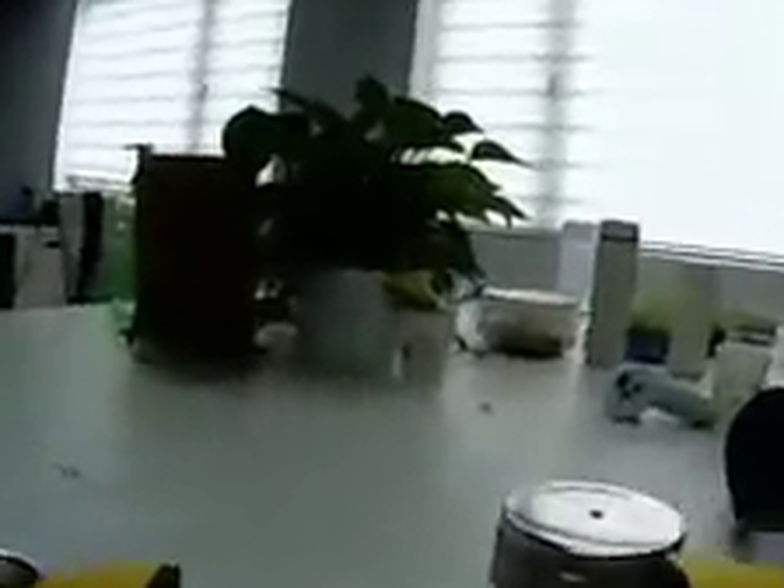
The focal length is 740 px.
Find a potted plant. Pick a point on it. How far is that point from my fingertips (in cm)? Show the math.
Where the fingertips would meet: pixel (406, 526), depth ~ 12.4 cm
Potted plant: pixel (372, 190), depth ~ 89.0 cm
Ahead = object depth - fingertip depth = 89.0 - 12.4 = 76.6 cm
Right of the fingertips ~ -5.6 cm
Down from the fingertips ~ -11.4 cm
Total distance = sqrt(ahead**2 + right**2 + down**2) = sqrt(76.6**2 + (-5.6)**2 + (-11.4)**2) = 77.6 cm
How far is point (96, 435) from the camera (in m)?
0.555
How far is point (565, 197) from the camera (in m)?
2.532
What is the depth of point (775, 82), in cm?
216.4
